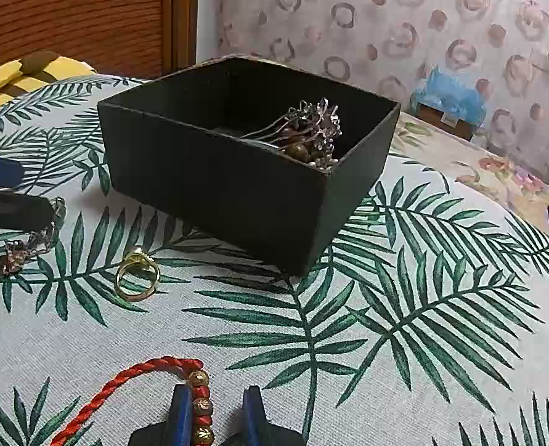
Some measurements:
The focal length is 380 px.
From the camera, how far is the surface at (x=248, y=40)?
Roughly 82.6 inches.
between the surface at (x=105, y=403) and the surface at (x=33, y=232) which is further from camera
The surface at (x=33, y=232).
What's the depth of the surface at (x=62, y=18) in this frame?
Roughly 32.1 inches.
